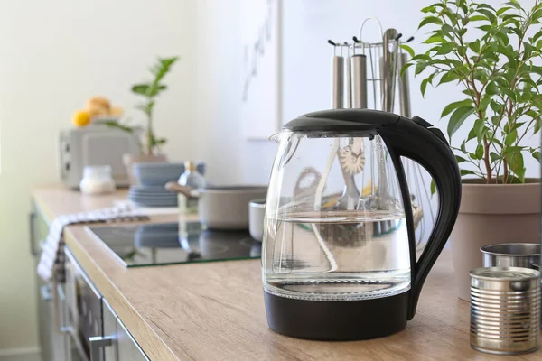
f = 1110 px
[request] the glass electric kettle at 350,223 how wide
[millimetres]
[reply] 210 mm
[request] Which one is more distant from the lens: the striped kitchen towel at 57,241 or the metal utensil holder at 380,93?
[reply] the striped kitchen towel
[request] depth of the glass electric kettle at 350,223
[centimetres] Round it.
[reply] 128 cm
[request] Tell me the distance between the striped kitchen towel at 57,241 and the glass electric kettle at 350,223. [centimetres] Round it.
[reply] 121 cm
